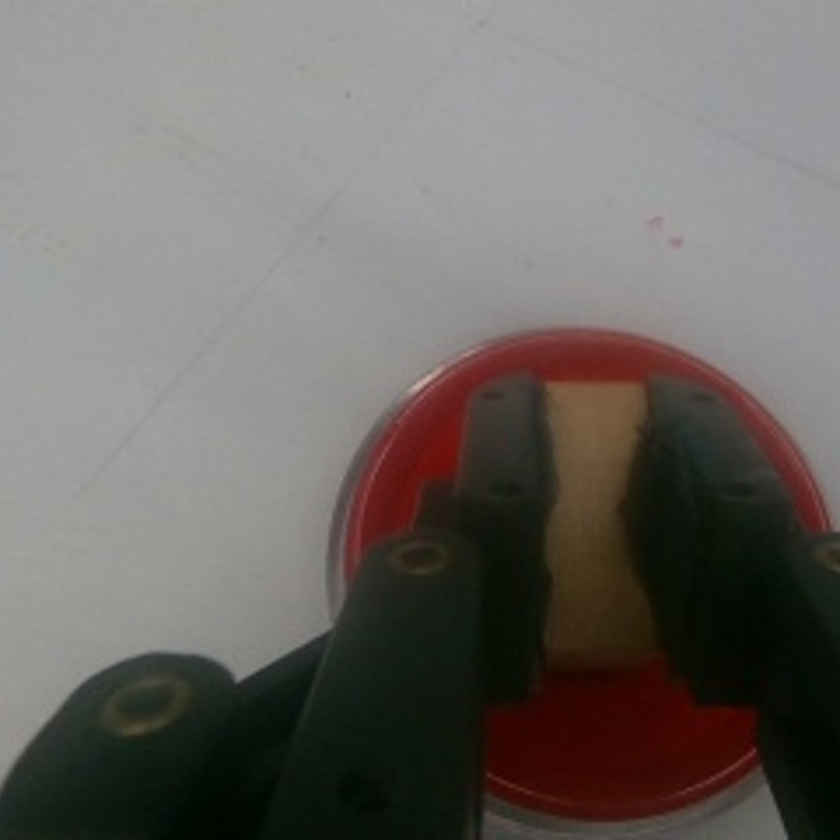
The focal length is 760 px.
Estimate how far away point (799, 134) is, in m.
0.175
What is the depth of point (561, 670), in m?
0.095
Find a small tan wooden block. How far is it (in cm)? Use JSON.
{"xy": [596, 635], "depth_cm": 8.7}
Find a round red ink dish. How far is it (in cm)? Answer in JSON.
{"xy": [614, 761], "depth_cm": 10.4}
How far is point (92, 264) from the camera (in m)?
0.147
